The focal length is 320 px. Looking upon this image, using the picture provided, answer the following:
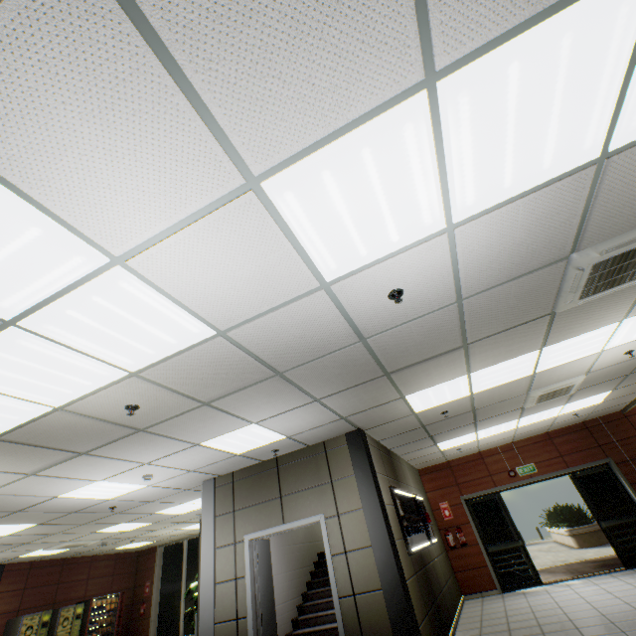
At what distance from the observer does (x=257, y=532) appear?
5477 millimetres

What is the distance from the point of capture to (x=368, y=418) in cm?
534

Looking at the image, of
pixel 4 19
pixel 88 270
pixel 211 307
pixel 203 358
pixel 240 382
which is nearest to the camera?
pixel 4 19

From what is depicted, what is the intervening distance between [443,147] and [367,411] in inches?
160

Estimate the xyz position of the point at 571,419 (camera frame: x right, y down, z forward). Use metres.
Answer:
(7.02, 2.82, 8.79)

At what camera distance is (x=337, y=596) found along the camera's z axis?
15.0ft

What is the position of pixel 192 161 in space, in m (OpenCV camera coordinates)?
(-0.63, -0.79, 1.60)

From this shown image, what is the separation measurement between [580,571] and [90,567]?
51.3 ft

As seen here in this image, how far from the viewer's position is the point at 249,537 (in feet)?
18.0

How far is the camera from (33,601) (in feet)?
32.0

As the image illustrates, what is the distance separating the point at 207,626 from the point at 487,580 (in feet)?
24.5

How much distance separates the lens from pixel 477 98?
162cm

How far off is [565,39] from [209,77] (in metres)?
1.65

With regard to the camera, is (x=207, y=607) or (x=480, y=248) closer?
(x=480, y=248)

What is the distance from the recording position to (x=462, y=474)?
32.4 feet

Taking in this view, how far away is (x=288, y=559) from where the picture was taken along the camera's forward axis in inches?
300

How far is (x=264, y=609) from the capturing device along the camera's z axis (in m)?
5.18

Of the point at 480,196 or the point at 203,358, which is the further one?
the point at 203,358

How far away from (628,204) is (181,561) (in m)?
16.4

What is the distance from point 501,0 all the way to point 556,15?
0.30m

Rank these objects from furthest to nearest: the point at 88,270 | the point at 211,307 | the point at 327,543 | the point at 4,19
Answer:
the point at 327,543, the point at 211,307, the point at 88,270, the point at 4,19

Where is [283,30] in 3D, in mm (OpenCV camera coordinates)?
(-137, -1151, 1272)

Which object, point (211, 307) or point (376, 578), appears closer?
point (211, 307)
